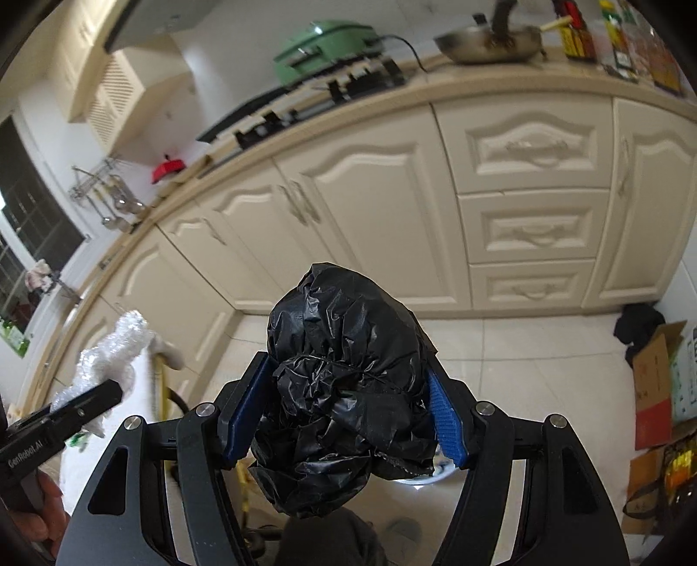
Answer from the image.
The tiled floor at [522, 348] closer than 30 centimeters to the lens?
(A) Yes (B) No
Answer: (B) No
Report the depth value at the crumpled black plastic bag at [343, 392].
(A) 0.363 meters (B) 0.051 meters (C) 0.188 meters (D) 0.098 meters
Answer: (D) 0.098 meters
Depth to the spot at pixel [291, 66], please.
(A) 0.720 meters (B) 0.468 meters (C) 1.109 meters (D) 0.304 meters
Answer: (B) 0.468 meters
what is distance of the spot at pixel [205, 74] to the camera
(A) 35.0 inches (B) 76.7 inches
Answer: (A) 35.0 inches
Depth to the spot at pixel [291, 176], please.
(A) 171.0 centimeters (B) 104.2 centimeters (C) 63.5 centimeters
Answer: (C) 63.5 centimeters
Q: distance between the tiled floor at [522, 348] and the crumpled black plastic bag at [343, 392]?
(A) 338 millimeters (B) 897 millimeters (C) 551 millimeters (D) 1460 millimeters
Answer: (B) 897 millimeters
